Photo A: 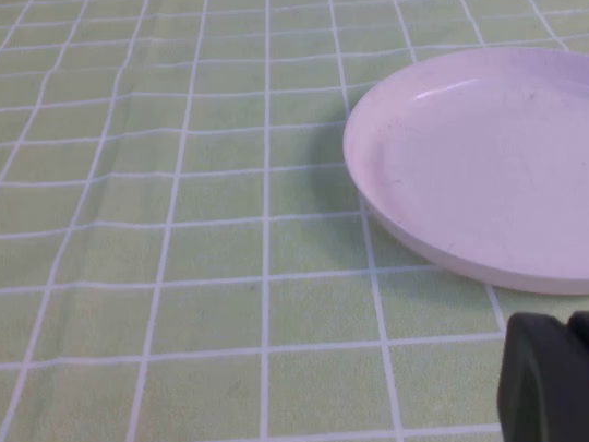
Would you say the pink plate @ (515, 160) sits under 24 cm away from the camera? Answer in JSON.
{"estimate": false}
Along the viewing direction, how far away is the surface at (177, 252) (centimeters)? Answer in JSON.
{"estimate_cm": 31.5}
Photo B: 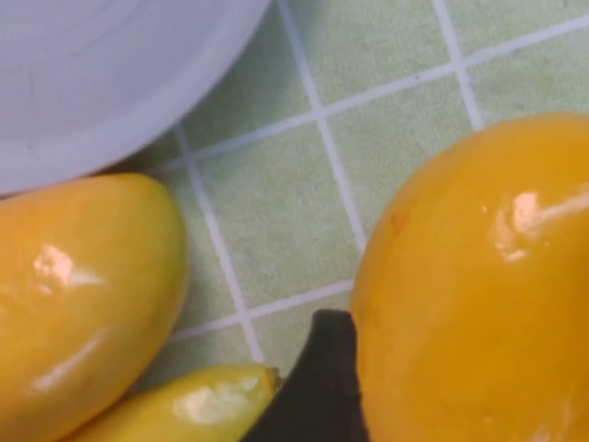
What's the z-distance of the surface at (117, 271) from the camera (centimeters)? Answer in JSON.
{"estimate_cm": 15.7}
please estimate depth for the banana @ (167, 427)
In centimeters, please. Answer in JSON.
{"estimate_cm": 16.9}
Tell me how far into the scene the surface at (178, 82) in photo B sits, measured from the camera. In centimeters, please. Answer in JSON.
{"estimate_cm": 17.6}
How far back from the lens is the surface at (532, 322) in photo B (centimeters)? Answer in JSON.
{"estimate_cm": 13.1}
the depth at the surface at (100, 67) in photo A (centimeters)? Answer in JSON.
{"estimate_cm": 45.8}
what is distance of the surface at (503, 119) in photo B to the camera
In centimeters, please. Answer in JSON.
{"estimate_cm": 17.9}
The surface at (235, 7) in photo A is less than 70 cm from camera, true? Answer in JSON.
{"estimate": true}
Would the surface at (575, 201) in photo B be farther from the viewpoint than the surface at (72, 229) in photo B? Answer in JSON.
{"estimate": false}
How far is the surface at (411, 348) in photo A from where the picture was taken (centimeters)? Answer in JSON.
{"estimate_cm": 26.4}
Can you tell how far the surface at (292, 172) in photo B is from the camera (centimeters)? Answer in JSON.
{"estimate_cm": 18.9}
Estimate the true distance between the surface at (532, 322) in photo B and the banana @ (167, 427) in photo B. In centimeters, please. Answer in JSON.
{"estimate_cm": 9.4}
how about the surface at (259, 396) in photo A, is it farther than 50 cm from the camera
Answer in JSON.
{"estimate": false}
